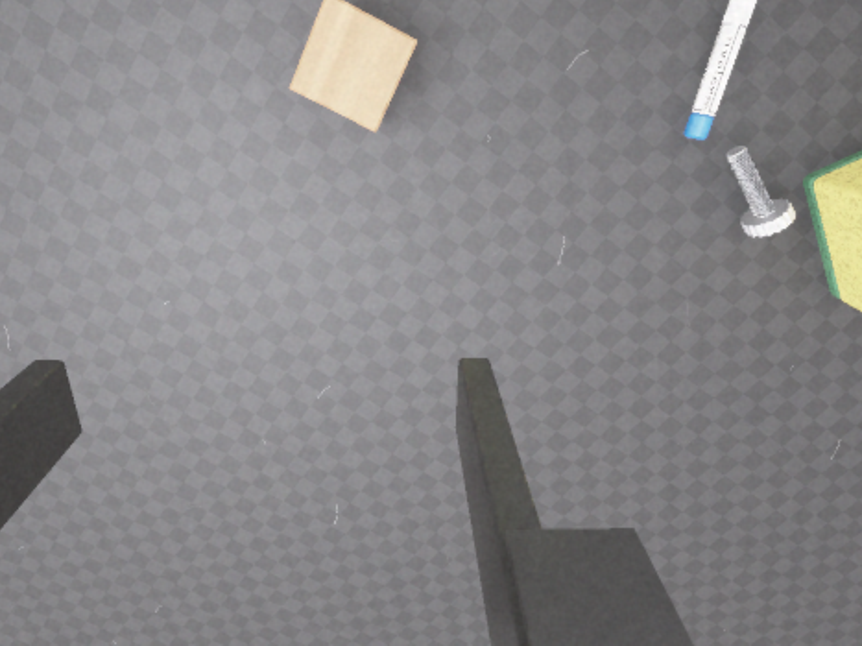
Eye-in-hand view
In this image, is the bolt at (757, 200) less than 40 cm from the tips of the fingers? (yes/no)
Yes.

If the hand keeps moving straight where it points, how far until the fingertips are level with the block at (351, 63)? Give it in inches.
The block at (351, 63) is 4.3 in ahead.

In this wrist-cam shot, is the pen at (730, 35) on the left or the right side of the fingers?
From what I can see, right.

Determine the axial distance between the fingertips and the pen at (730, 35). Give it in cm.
Close to 13.1 cm.

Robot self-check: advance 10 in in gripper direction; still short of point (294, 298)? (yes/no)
No.

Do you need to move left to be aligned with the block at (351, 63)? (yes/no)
No.

